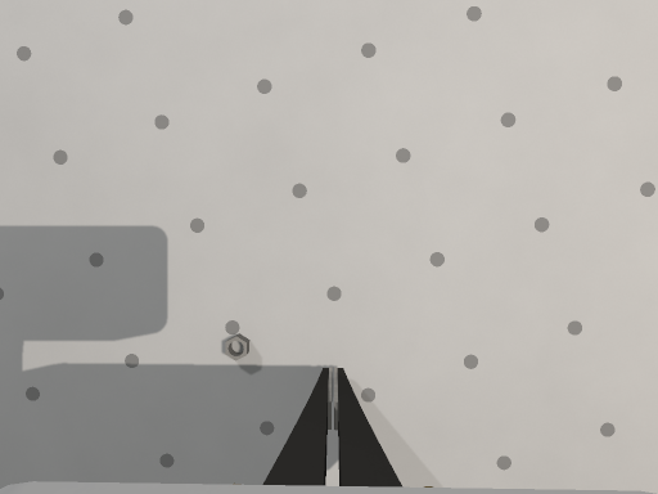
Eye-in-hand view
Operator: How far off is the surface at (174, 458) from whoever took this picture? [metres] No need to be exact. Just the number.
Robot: 0.16
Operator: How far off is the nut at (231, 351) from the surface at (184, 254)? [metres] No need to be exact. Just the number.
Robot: 0.05
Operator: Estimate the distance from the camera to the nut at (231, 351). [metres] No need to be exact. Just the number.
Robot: 0.15
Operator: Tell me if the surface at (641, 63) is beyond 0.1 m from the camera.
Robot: yes
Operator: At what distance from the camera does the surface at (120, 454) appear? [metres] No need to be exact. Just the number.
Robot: 0.16
